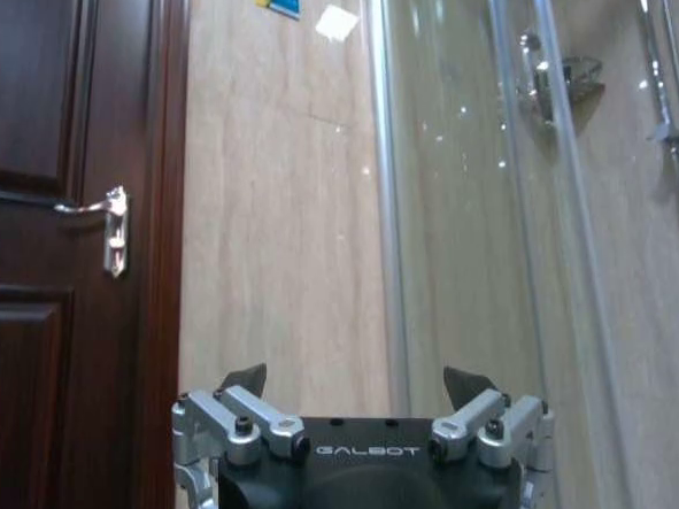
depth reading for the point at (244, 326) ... 0.778m
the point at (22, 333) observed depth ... 0.677m
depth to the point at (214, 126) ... 0.819m
